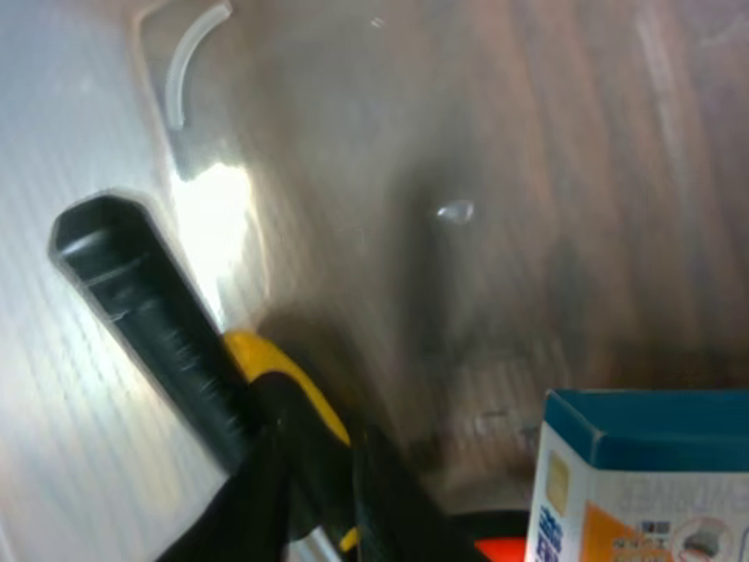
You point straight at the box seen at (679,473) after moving 3 inches right and 0 inches down.
